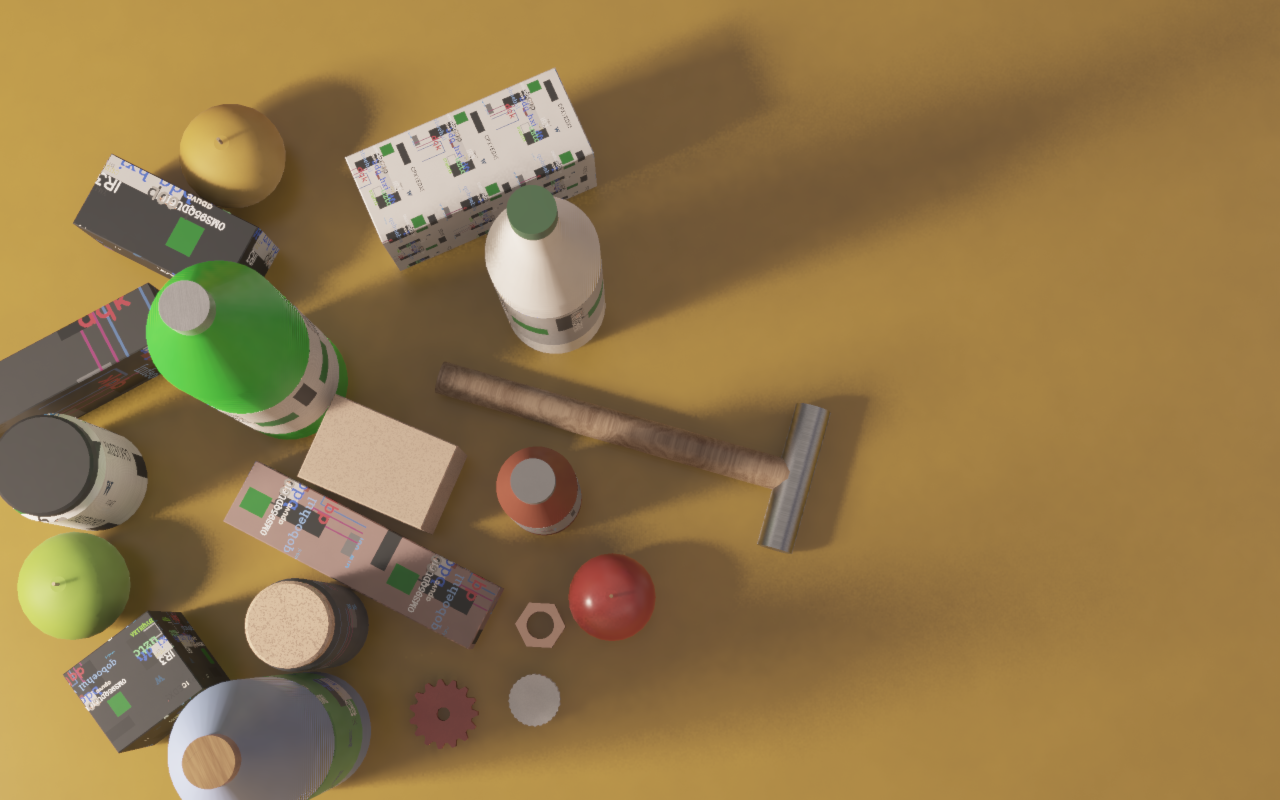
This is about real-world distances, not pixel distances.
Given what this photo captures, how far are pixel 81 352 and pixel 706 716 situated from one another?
1.719ft

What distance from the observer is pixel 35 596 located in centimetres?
123.0

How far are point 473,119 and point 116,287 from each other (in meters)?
0.314

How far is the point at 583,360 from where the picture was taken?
4.339ft

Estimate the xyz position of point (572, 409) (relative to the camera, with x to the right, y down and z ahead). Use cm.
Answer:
(-5.0, 0.7, 129.2)

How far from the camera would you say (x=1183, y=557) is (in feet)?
4.274

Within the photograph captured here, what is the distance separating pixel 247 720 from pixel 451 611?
0.848 ft

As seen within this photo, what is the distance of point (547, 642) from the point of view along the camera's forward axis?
127.7cm

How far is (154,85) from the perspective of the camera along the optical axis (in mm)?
1351

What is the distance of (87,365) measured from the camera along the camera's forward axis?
4.050 ft

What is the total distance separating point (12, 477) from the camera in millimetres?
1181

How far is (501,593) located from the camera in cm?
129.4

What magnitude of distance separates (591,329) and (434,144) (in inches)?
7.00

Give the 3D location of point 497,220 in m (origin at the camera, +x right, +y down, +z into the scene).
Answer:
(-0.094, -0.118, 1.140)

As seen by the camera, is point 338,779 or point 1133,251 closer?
point 338,779

